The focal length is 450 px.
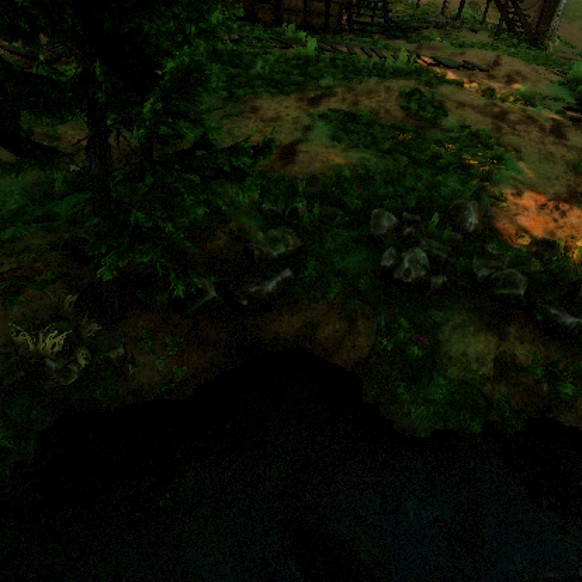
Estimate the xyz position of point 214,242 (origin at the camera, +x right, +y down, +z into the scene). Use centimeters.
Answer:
(-75, -49, 459)

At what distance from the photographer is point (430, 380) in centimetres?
367

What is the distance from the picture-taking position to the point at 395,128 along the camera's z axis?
7.11 m

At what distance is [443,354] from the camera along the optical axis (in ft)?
12.6

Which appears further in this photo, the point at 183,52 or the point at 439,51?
the point at 439,51

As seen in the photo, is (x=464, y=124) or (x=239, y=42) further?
(x=464, y=124)

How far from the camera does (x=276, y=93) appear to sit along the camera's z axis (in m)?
8.11

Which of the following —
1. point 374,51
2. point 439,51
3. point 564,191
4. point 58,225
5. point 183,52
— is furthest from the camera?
point 439,51

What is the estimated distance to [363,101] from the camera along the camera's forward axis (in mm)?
8107

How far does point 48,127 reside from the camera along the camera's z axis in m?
6.42

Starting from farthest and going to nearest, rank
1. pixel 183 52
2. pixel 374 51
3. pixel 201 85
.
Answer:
pixel 374 51 > pixel 183 52 > pixel 201 85

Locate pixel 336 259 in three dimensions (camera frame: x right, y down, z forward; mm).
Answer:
(487, -326, 4598)

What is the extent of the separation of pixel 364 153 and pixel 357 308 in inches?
124

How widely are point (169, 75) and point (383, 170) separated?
4.30 meters

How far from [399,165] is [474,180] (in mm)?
1031

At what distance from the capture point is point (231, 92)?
772 centimetres

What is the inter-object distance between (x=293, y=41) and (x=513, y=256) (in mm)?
9682

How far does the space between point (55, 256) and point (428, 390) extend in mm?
3372

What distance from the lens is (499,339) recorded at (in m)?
3.87

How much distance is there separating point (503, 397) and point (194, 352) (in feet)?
8.49

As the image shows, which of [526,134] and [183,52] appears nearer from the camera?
[526,134]

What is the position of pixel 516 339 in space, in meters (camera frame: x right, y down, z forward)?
(2.05, 0.44, 3.90)

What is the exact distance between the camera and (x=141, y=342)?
3.63m
